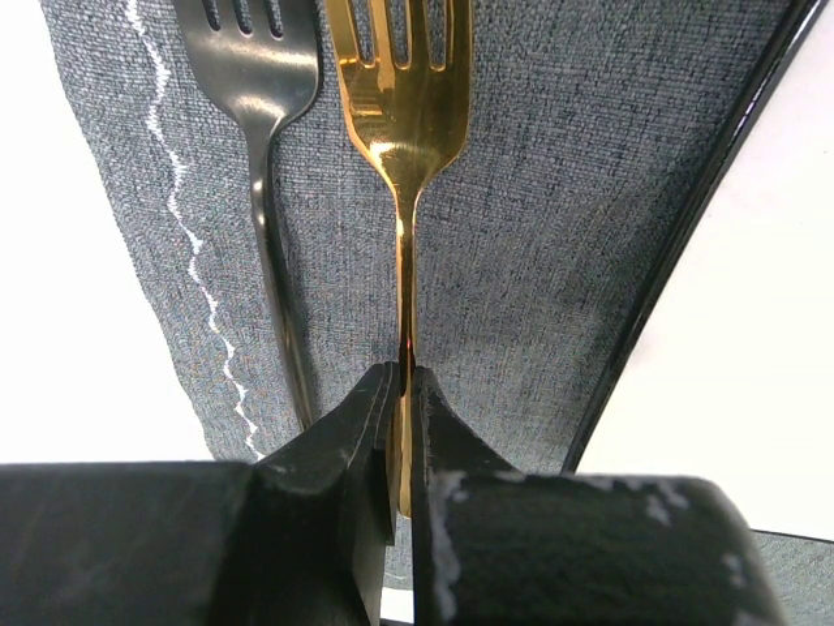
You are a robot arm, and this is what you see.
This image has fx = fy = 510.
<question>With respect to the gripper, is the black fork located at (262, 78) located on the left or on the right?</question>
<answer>left</answer>
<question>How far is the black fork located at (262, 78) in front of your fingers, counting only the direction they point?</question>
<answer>19 mm</answer>
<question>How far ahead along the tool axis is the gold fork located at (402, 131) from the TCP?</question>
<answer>10 mm</answer>
